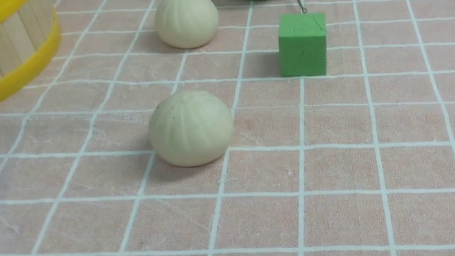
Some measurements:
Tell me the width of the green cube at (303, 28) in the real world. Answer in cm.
3.6 centimeters.

